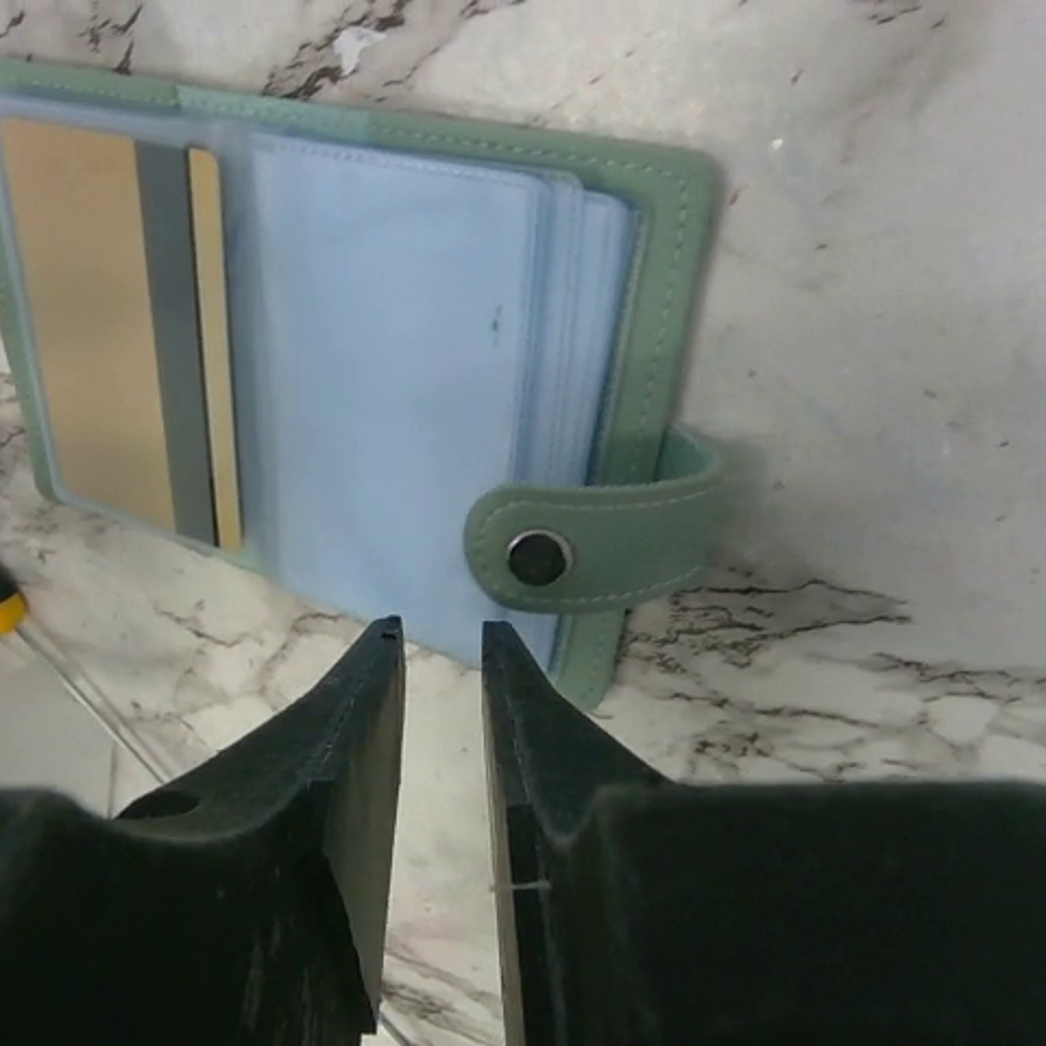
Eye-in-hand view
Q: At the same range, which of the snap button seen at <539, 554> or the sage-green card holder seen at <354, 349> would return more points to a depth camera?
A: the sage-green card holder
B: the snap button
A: A
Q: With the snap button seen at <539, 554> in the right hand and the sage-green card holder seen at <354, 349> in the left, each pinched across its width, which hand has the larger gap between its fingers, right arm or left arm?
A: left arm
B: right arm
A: A
